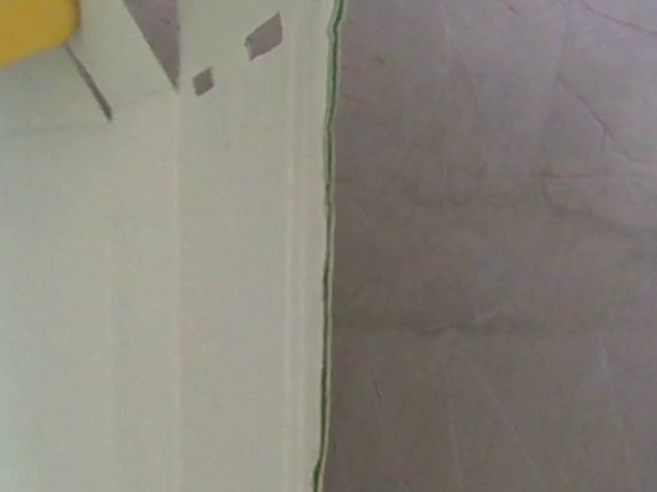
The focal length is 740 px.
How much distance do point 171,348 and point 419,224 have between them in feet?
0.241

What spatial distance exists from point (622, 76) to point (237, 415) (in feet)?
0.381

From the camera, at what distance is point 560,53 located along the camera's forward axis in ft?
0.575

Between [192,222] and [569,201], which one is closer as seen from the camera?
[569,201]

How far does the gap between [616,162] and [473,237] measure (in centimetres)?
3.6

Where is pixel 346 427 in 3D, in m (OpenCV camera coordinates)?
(0.005, 0.048, 0.194)

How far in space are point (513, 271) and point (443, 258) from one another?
1.8 cm

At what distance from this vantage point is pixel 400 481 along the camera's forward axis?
0.184 metres

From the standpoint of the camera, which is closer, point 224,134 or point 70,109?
point 224,134

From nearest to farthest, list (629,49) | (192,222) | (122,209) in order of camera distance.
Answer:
(629,49) → (192,222) → (122,209)

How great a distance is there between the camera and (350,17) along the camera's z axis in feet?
0.680

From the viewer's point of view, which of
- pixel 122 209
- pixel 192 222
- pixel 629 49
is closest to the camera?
pixel 629 49

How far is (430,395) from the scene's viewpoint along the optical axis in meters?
0.182

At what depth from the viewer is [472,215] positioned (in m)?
0.182

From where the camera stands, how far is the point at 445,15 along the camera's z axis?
0.192 m

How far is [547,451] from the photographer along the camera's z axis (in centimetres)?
16.6

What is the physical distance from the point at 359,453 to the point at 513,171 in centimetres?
8.1

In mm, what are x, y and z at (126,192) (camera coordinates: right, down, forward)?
(-57, -15, 211)

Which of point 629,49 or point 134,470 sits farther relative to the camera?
point 134,470

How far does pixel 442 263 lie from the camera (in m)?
0.185

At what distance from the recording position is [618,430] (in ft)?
0.519

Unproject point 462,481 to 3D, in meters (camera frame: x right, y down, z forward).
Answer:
(0.033, 0.057, 0.175)

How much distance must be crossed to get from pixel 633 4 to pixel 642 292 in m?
0.063
